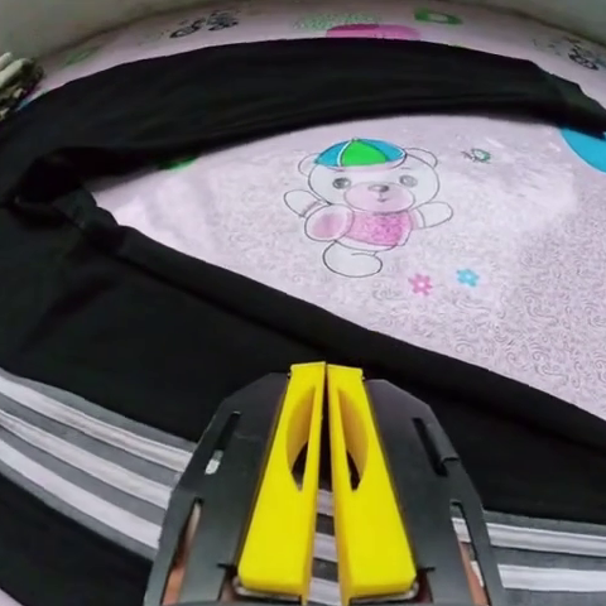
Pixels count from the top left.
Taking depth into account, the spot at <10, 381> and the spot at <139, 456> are 11.9 centimeters apart.
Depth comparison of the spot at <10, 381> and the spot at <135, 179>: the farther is the spot at <135, 179>.
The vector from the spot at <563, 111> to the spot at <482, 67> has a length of 9.6 centimeters.
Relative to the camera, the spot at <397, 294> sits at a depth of 19.4 centimeters.
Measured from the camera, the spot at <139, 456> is 15.9 centimeters away.
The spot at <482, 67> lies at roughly 30.7 centimeters from the camera.
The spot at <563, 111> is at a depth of 27.0 centimeters.
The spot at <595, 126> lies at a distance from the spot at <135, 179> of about 44.8 centimeters.
